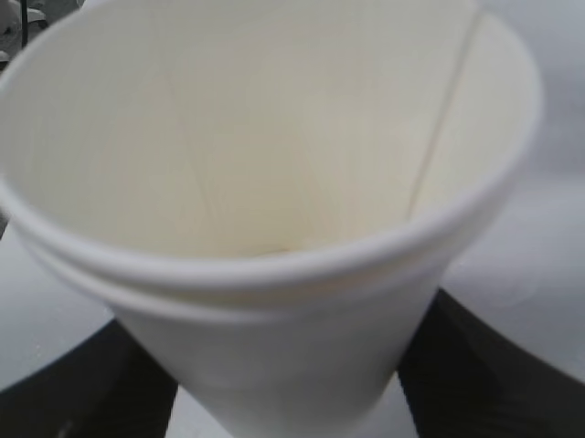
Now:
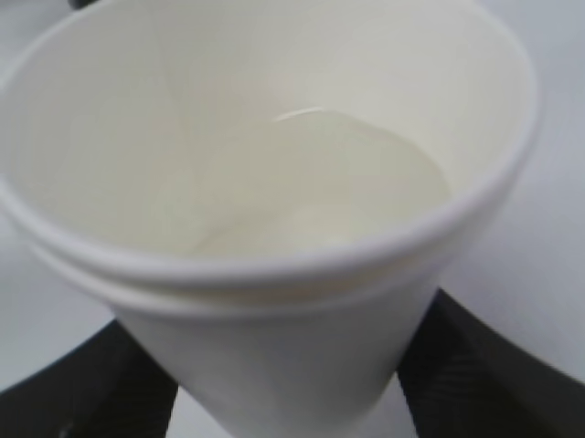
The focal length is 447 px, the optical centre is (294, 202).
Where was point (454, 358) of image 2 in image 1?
on the gripper
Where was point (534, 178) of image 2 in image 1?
out of view
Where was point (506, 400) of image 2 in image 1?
on the gripper
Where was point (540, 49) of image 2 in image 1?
out of view
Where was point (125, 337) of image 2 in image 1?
on the gripper
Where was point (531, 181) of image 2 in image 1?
out of view
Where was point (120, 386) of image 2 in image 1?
on the gripper
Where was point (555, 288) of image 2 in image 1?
out of view
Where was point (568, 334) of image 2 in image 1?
out of view
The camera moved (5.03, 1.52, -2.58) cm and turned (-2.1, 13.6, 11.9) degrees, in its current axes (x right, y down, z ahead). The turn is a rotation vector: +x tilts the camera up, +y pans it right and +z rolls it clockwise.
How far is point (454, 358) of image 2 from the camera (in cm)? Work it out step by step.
Match in image 1: it moves with the camera, so can't triangulate
Estimated depth ≈ 8.5 cm
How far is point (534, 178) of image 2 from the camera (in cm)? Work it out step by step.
Match in image 1: out of view, so can't triangulate
Estimated depth ≈ 21.6 cm
